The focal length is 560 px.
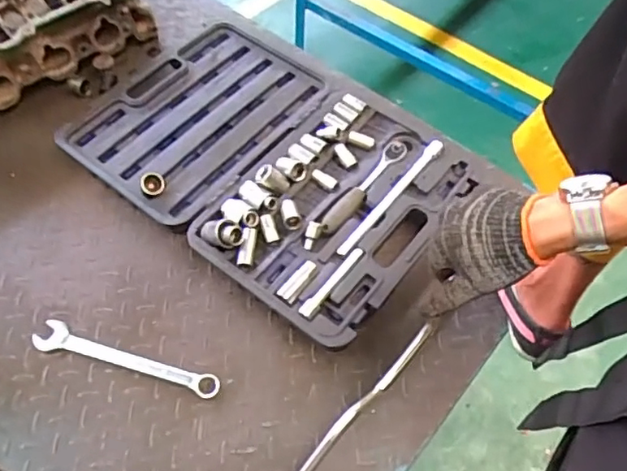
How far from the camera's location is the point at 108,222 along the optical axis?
0.825 meters

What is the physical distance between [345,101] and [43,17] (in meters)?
0.516

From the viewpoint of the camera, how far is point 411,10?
8.143 feet

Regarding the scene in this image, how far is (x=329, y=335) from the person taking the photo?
693mm

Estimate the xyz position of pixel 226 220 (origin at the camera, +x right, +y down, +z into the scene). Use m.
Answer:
(-0.121, -0.021, 0.769)

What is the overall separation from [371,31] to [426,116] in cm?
34.0

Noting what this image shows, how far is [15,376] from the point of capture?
700 millimetres

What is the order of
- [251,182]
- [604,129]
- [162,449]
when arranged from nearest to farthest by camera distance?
[604,129] < [162,449] < [251,182]

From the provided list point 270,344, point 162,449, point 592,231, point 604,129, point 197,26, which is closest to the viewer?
point 592,231

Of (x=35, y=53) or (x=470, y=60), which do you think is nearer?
(x=35, y=53)

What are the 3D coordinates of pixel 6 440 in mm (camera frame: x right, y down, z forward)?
(-364, 243, 660)

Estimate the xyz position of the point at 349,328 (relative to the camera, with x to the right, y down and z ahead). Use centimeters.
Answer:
(4.5, 11.7, 69.8)

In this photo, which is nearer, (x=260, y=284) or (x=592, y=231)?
(x=592, y=231)

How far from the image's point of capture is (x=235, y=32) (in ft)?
3.370

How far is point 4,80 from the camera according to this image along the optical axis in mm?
932

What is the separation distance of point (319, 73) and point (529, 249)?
24.50 inches

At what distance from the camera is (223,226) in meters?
0.758

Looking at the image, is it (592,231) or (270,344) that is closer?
(592,231)

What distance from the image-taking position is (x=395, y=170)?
0.840 meters

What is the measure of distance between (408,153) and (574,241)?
1.464ft

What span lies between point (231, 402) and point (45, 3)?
733mm

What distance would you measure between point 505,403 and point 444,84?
3.284ft

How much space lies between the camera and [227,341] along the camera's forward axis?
722 millimetres
